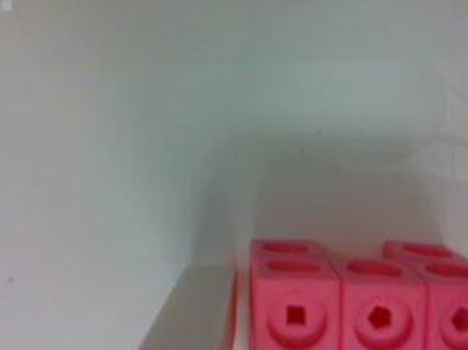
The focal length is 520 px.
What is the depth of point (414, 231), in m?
0.153
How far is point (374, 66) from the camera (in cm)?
15.1
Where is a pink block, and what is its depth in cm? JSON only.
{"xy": [382, 295], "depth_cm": 11.5}
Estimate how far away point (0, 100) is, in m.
0.146
